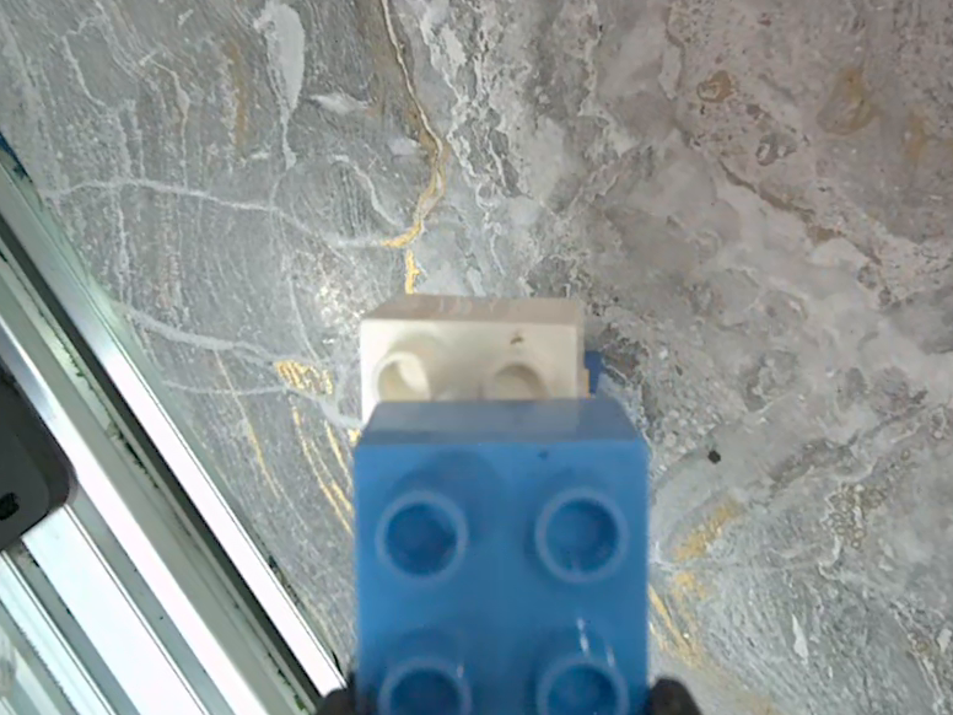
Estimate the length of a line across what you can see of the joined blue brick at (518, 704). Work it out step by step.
Real size ≈ 2.8 cm
Edges: (362, 705), (642, 704)
Size in pixels = √((642 − 362)² + (705 − 704)²) = 280 px
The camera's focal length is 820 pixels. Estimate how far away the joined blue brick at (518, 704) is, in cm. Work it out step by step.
Distance from the camera = focal length × real size ÷ size in pixels = 820 × 2.8 ÷ 280 = 8.2 cm
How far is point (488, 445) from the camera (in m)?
0.086
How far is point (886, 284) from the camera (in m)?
0.218
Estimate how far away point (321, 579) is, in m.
0.255
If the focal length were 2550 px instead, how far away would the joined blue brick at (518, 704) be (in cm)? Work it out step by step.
Distance from the camera = focal length × real size ÷ size in pixels = 2550 × 2.8 ÷ 280 = 25.5 cm
